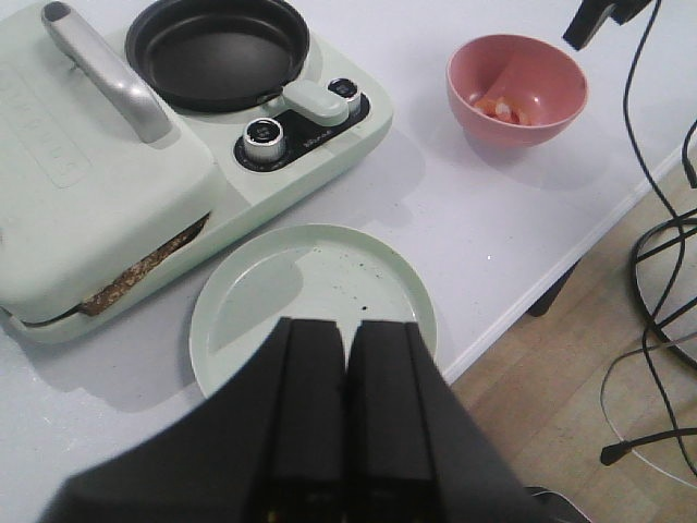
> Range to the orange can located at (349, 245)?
No orange can visible.
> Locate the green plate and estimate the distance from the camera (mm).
(317, 272), 447 mm
